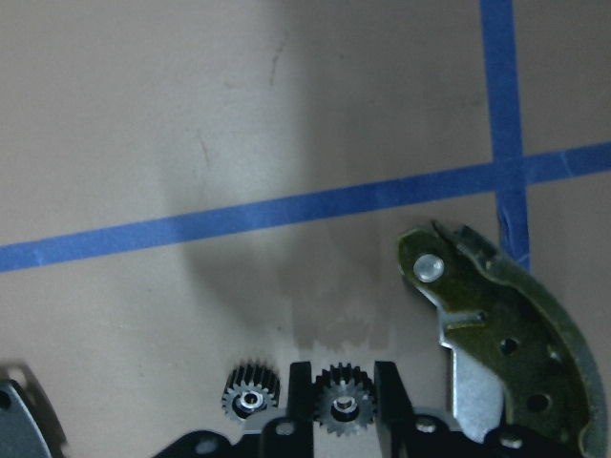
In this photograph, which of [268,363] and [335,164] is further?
[268,363]

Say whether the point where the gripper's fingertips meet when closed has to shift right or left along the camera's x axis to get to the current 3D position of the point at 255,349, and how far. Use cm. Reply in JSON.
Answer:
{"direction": "left", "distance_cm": 3.3}

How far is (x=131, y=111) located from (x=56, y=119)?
0.03 metres

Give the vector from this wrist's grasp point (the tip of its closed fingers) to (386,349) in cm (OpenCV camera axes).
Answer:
(1.8, -1.2, 1.0)

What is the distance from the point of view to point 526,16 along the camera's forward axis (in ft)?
0.45

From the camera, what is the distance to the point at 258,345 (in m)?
0.17

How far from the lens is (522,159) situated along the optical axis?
150 mm

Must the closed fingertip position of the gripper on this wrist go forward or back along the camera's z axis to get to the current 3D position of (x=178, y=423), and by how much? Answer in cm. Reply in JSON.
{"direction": "forward", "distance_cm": 2.2}

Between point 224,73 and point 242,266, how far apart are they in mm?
67

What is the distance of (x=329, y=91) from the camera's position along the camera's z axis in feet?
0.47

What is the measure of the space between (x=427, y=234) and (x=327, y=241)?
0.119ft

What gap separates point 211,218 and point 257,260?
2.2 cm

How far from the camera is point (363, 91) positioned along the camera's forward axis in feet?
0.47

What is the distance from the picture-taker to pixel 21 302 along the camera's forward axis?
16.8 cm

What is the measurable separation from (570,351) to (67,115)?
0.18 m

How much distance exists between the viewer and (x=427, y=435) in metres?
0.11

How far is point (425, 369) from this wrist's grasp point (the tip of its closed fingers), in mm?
36

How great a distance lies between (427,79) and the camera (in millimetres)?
143

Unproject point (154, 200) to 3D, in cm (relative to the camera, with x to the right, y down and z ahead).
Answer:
(-5.4, -1.1, 15.6)

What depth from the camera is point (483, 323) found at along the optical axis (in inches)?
5.83

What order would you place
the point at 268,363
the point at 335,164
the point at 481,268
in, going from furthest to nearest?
the point at 268,363 → the point at 335,164 → the point at 481,268

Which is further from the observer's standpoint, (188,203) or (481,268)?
(188,203)

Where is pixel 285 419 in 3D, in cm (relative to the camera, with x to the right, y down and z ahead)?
(-0.6, 4.9, 11.6)

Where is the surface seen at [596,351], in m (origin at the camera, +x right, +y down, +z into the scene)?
(0.111, 0.047, 0.170)

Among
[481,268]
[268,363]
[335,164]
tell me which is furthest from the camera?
[268,363]

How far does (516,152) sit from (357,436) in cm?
12.5
